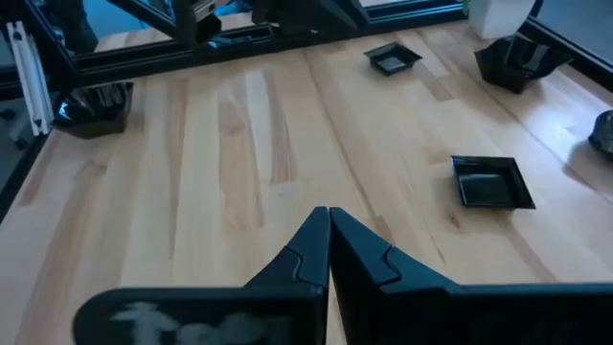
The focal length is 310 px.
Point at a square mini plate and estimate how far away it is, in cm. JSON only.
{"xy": [488, 175], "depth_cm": 30.4}
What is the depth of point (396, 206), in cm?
30.3
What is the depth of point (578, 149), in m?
0.331
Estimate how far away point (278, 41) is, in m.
0.511
